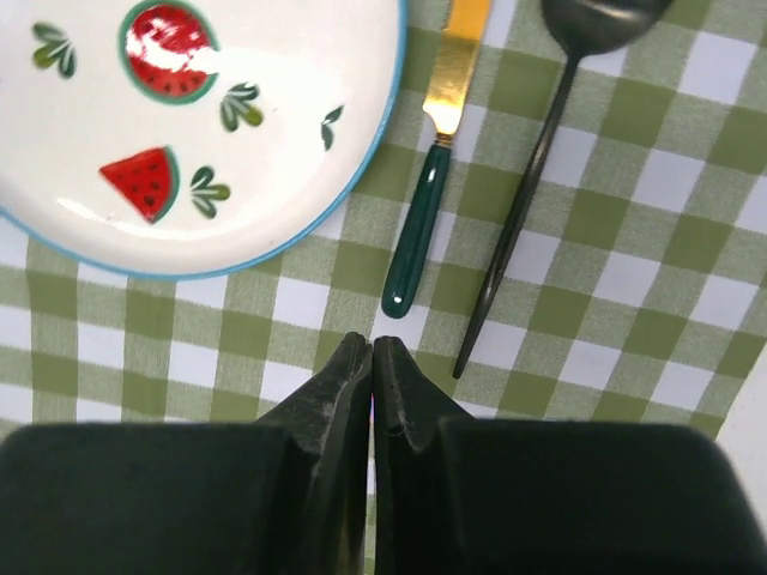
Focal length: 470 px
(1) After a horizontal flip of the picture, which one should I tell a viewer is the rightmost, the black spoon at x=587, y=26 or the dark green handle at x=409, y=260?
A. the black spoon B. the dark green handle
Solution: B
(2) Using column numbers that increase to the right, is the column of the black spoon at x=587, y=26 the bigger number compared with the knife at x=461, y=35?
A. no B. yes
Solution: B
